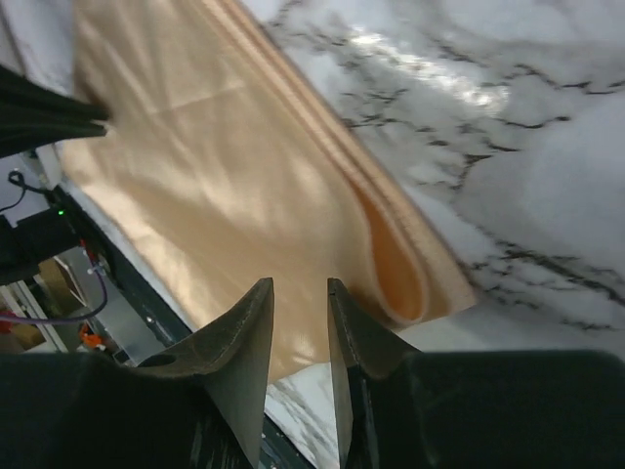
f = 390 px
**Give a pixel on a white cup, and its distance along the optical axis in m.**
I can't find the white cup in this picture.

